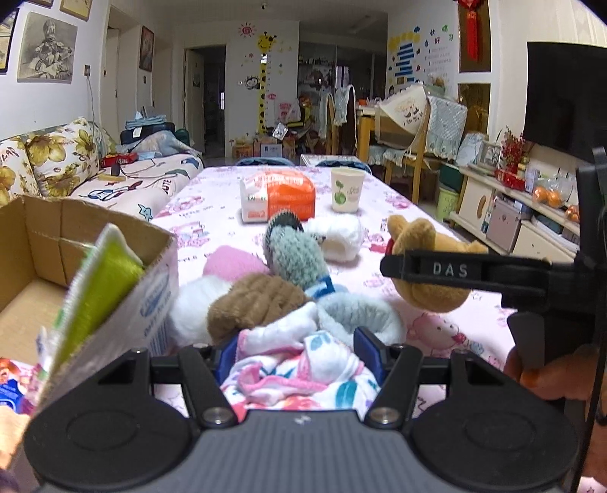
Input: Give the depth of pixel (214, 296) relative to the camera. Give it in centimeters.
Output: 18.6 centimeters.
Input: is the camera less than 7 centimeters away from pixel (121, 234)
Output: No.
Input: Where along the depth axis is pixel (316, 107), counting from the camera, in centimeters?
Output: 336.7 centimeters.
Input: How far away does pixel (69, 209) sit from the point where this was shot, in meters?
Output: 0.190 meters.
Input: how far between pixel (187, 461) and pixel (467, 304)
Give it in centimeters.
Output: 30.2 centimeters.
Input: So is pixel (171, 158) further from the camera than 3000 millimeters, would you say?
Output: No.
